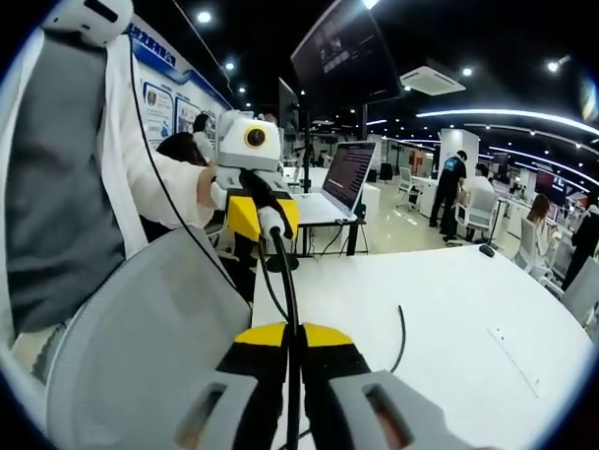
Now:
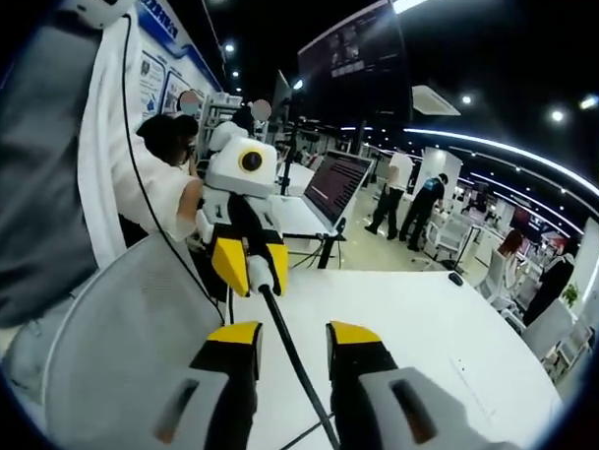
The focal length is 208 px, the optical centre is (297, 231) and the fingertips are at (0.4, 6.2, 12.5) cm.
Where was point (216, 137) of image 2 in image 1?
[221, 123]
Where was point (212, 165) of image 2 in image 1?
[221, 147]
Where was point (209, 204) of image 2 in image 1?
[222, 177]
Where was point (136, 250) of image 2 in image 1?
[160, 242]
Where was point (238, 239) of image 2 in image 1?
[249, 196]
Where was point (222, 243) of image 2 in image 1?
[235, 200]
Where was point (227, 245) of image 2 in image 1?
[240, 201]
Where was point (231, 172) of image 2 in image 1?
[238, 150]
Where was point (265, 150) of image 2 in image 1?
[266, 126]
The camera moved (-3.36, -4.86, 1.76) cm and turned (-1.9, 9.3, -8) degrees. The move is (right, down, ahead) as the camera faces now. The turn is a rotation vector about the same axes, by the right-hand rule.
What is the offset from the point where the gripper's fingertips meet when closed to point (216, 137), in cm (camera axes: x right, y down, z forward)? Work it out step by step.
In image 1: (221, 123)
Lens distortion: too large to triangulate
Depth ≈ 20.7 cm
Right of the camera ≈ -9.2 cm
Down from the camera ≈ -10.7 cm
From the fingertips = (right, down, depth) − fingertips = (-9.2, -10.7, 20.7) − (0.4, 6.2, 12.5) = (-9.6, -16.9, 8.2) cm
Between the fingers? no
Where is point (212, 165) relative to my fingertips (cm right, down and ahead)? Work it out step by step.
In image 1: (221, 147)
Lens distortion: too large to triangulate
Depth ≈ 20.1 cm
Right of the camera ≈ -9.0 cm
Down from the camera ≈ -7.0 cm
From the fingertips = (right, down, depth) − fingertips = (-9.0, -7.0, 20.1) − (0.4, 6.2, 12.5) = (-9.4, -13.2, 7.6) cm
Between the fingers? no
